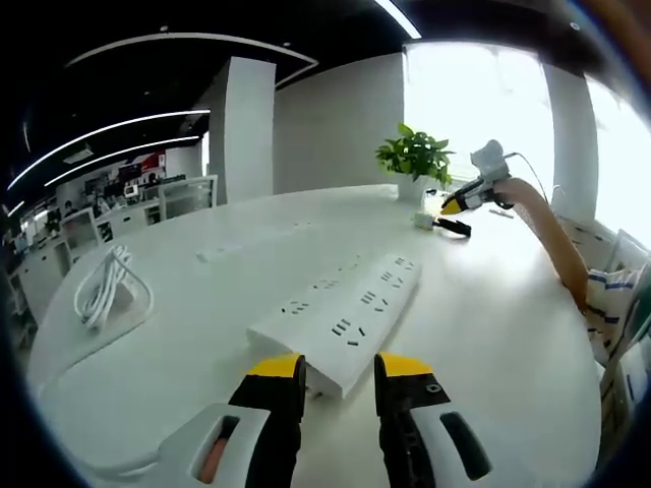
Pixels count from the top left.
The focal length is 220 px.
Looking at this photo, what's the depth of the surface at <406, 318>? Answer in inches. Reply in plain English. The surface at <406, 318> sits 8.0 inches from the camera.
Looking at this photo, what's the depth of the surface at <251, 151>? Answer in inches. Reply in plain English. The surface at <251, 151> sits 95.1 inches from the camera.
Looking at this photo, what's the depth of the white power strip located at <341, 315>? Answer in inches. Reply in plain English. The white power strip located at <341, 315> sits 6.4 inches from the camera.
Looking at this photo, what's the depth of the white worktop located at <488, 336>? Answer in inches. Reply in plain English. The white worktop located at <488, 336> sits 6.6 inches from the camera.
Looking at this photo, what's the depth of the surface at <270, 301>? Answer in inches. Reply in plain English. The surface at <270, 301> sits 8.9 inches from the camera.
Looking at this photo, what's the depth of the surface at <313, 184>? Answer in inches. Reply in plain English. The surface at <313, 184> sits 118.3 inches from the camera.
